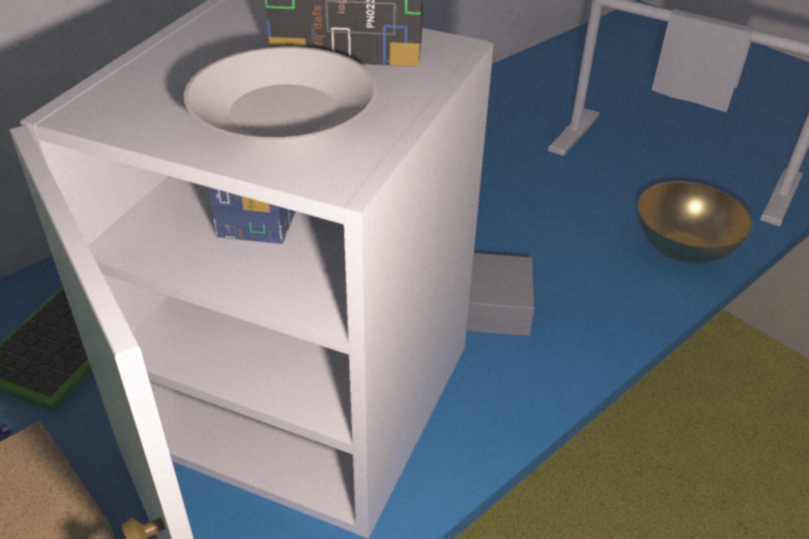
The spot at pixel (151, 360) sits 82.2 cm from the camera.
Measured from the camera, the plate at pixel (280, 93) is 68.6 cm away.
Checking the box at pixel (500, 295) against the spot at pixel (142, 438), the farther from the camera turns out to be the box at pixel (500, 295).
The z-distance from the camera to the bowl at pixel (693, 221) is 124.4 cm.
